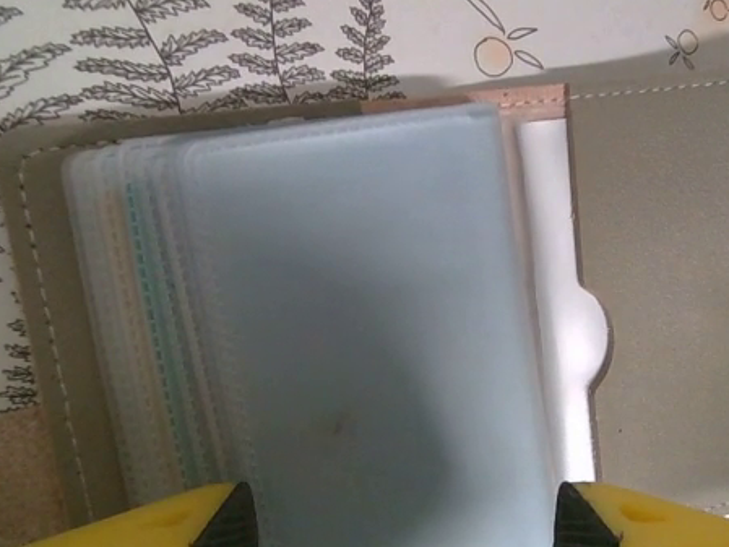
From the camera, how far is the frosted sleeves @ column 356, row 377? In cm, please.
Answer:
10.3
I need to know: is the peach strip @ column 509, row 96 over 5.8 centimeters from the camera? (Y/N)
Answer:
Y
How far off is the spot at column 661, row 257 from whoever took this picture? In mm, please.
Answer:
132
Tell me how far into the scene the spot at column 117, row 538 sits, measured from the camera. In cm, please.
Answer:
7.5
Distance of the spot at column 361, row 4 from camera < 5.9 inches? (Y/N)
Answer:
Y
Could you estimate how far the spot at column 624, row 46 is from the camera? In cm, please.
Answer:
13.5
